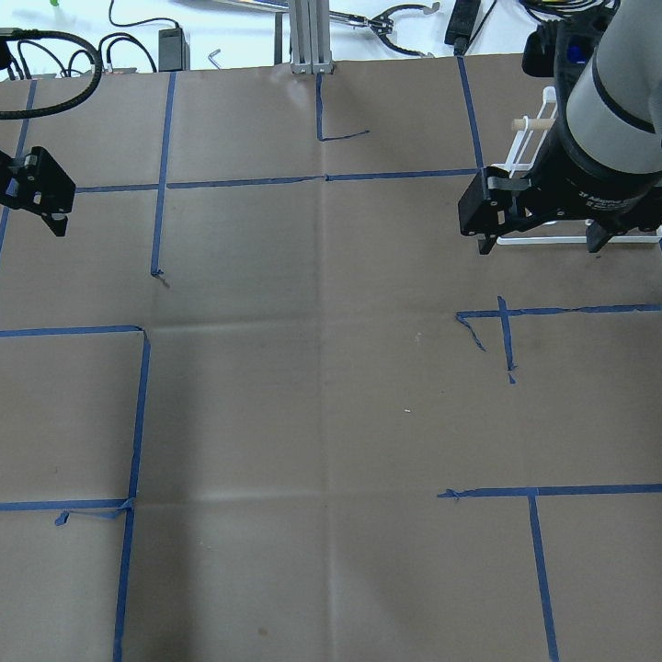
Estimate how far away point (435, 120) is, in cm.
102.0
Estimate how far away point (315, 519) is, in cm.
77.5
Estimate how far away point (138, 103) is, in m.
1.068
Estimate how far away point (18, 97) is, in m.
1.091
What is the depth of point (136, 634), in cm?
73.5
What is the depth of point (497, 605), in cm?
72.7
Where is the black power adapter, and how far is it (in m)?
(174, 51), 1.203 m
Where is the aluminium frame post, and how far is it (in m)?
(312, 53), 1.032 m
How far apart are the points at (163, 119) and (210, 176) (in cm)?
14.5
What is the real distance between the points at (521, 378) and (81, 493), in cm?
58.0
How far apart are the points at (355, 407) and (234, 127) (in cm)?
50.6
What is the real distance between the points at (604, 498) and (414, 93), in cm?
67.4
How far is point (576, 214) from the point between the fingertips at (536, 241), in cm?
12.3
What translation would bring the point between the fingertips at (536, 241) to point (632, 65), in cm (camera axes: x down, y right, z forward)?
-5.2, -3.8, -23.8
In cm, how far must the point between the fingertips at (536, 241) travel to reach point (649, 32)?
26.9
